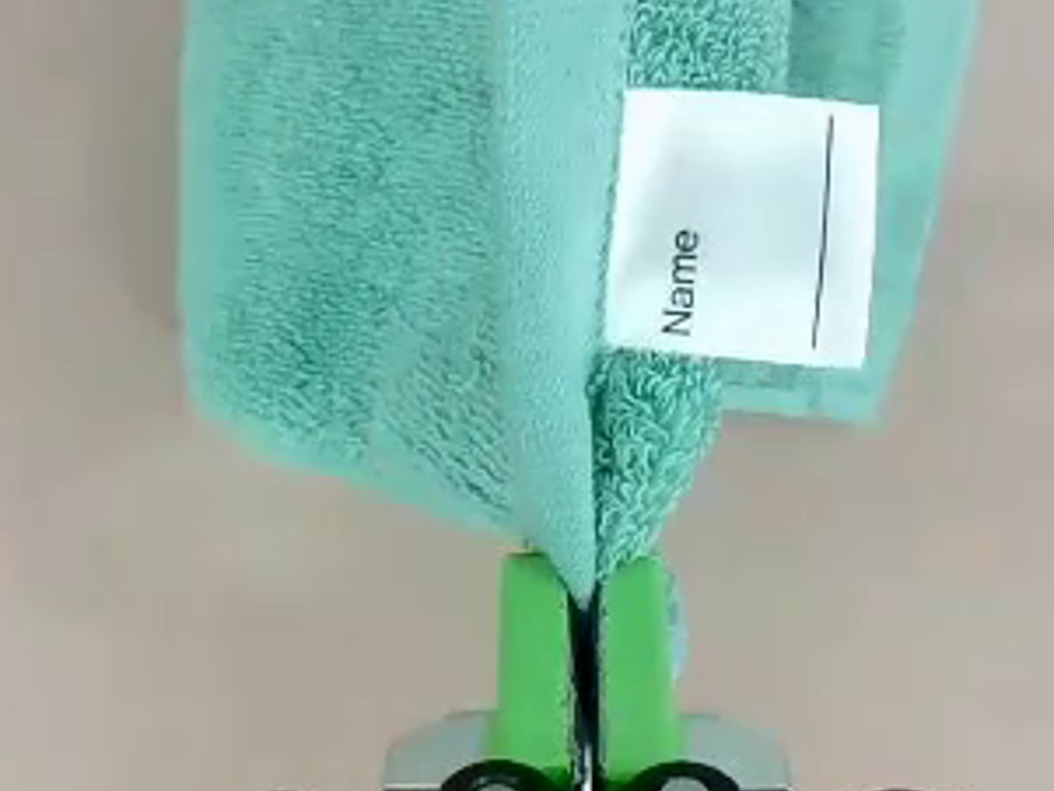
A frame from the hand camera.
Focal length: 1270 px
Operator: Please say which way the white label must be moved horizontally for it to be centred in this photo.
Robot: Left
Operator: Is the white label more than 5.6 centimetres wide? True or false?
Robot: False
